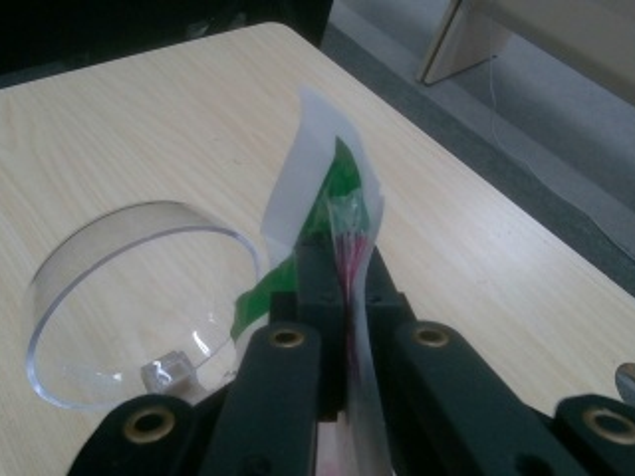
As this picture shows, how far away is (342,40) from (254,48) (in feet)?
4.593

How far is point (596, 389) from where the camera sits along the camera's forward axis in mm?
334

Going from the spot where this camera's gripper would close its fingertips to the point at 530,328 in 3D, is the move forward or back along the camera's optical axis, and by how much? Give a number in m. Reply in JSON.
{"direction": "forward", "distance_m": 0.241}

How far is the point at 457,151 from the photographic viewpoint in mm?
1497

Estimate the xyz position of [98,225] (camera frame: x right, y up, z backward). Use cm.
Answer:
(-6.3, 0.4, -11.9)

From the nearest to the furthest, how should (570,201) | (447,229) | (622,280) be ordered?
(447,229), (622,280), (570,201)

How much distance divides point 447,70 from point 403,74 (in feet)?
0.561

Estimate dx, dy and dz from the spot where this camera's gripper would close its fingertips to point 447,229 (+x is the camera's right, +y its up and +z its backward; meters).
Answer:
(0.115, 0.015, -0.284)

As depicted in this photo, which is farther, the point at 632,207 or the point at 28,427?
the point at 632,207

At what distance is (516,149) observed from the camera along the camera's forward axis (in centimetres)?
157.4

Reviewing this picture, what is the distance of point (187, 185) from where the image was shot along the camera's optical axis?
0.359 meters

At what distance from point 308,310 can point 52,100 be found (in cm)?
41.0

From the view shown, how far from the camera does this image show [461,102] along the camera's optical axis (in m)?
1.676

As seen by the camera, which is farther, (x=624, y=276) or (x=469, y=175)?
(x=624, y=276)

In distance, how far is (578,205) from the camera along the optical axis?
1470 millimetres

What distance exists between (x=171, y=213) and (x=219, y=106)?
0.328 metres

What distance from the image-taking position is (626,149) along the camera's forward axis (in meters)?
1.735

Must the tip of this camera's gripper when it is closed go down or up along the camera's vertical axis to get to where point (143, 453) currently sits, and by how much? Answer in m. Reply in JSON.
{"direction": "down", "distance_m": 0.019}

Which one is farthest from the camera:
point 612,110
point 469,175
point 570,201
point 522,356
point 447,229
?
point 612,110

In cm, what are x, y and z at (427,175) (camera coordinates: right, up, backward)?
(10.8, 6.2, -43.4)

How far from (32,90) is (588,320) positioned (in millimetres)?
531

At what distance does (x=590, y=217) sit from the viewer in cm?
144.9

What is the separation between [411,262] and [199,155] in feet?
0.682

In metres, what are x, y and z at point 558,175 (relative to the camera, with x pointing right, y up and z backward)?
(0.832, 0.217, -1.541)

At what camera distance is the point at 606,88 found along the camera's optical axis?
1.321m

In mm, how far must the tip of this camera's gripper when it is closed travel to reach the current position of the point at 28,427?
228

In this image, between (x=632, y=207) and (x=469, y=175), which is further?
(x=632, y=207)
